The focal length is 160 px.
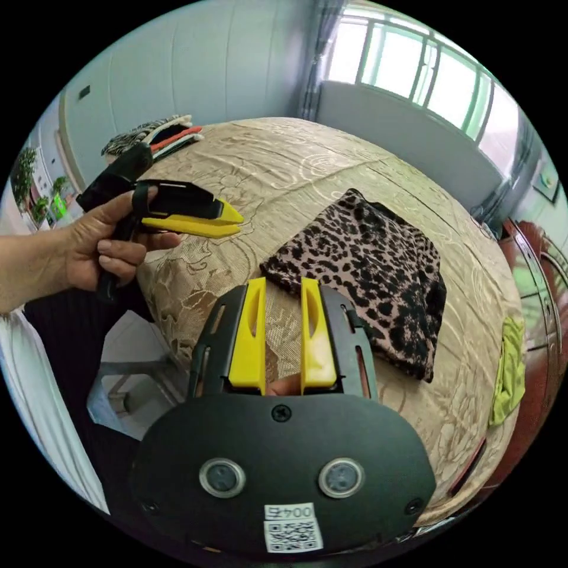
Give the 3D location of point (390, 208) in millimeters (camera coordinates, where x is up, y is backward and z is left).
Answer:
(299, -503, -394)

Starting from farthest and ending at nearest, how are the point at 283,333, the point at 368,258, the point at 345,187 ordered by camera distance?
the point at 345,187, the point at 368,258, the point at 283,333

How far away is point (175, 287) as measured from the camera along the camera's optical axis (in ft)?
0.847

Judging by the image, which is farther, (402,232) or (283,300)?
(402,232)

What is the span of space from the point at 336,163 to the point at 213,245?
0.705 m

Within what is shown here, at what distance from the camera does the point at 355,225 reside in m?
0.407

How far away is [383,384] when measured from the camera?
0.746 ft

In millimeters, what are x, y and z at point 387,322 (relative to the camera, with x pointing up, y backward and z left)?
(-62, -264, -186)

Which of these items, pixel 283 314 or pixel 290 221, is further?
pixel 290 221

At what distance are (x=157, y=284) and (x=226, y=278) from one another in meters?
0.145

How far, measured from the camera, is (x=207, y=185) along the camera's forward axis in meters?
0.425

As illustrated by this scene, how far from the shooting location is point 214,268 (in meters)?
0.286

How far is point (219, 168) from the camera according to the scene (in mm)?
480

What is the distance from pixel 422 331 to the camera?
25.6cm

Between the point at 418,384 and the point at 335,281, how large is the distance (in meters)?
0.273

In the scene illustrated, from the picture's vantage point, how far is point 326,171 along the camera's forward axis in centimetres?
55.3

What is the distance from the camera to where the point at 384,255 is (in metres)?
0.348

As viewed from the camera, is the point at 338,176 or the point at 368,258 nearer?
the point at 368,258

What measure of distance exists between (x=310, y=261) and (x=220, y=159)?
59.8cm

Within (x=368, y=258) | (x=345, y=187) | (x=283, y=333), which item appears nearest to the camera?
(x=283, y=333)

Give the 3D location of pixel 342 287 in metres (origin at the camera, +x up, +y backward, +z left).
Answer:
(0.001, -0.300, -0.106)

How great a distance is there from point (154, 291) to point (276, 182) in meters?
0.457

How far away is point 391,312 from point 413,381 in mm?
149
